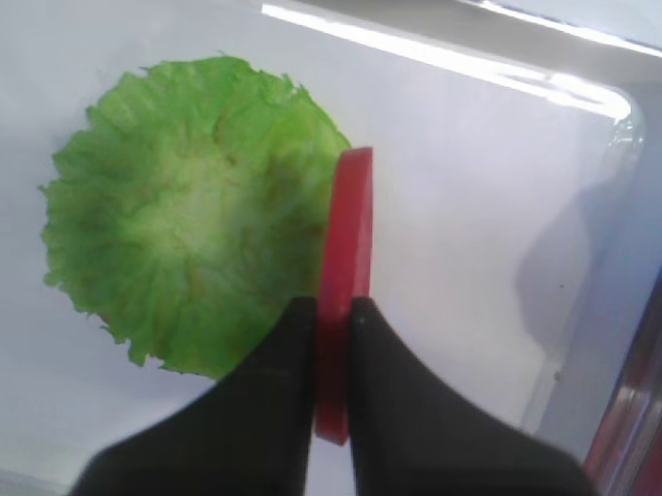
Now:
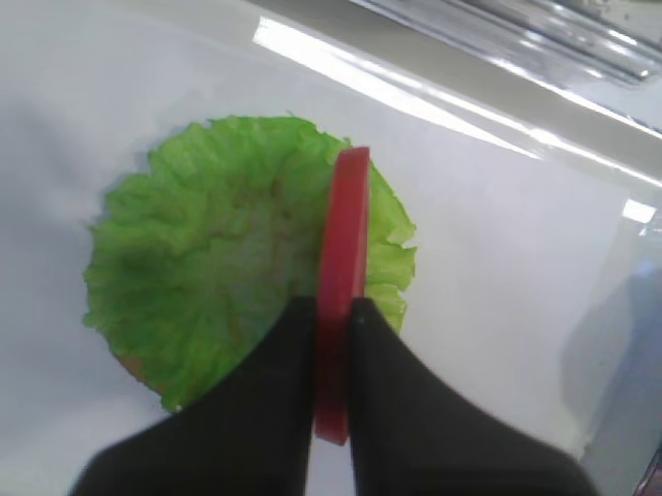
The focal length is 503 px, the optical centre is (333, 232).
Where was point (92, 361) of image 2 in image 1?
[66, 320]
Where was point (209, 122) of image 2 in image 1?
[143, 70]
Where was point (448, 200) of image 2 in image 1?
[401, 131]
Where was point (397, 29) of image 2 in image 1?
out of view
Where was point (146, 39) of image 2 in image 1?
out of view
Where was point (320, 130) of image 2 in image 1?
[255, 68]
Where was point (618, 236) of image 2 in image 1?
[584, 152]
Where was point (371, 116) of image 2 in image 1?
[311, 49]
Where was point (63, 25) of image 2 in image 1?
out of view
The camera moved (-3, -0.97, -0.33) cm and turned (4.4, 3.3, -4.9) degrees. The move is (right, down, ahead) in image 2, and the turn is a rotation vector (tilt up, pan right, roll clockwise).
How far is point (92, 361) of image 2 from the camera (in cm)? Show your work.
In image 1: (66, 320)
Lens distortion: small
With the camera's turn undone = (66, 320) rotated by (-4.4, -3.3, 4.9) degrees = (15, 338)
Shift in x = 15 − 92 = -77 px
Pixels from centre = 15 − 333 = -318 px
Depth = (focal length × move right − pixels from centre × move ahead) / shift = (503 × (-3) − (-318) × (-0.33)) / (-77) = (-1509 − 104.94) / (-77) = -1613.94 / (-77) = 21.0 cm
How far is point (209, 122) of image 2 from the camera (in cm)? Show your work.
In image 1: (143, 70)
Lens distortion: small
With the camera's turn undone = (143, 70) rotated by (-4.4, -3.3, 4.9) degrees = (127, 92)
Shift in x = 127 − 209 = -82 px
Pixels from centre = 127 − 333 = -206 px
Depth = (focal length × move right − pixels from centre × move ahead) / shift = (503 × (-3) − (-206) × (-0.33)) / (-82) = (-1509 − 67.98) / (-82) = -1576.98 / (-82) = 19.2 cm
